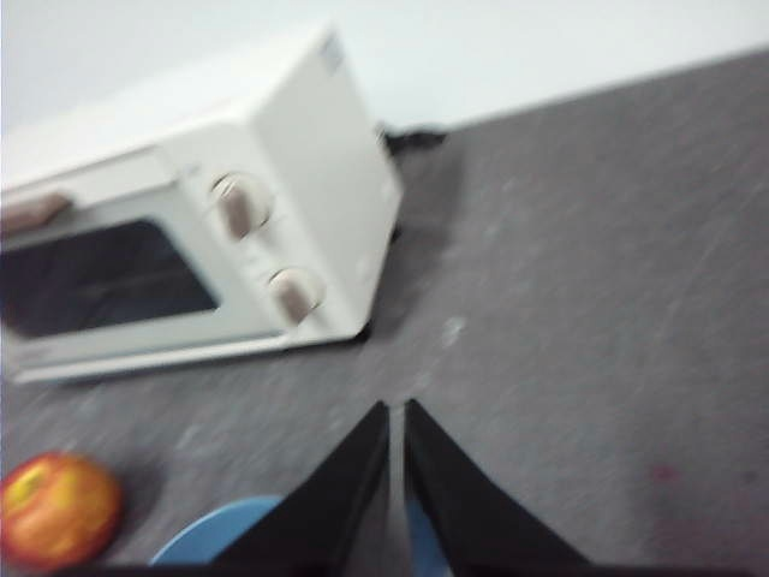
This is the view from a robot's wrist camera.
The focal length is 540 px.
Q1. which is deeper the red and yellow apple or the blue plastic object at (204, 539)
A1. The red and yellow apple.

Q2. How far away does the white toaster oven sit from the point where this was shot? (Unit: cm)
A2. Roughly 32.7 cm.

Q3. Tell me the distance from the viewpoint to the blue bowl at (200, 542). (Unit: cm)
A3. Roughly 28.1 cm.

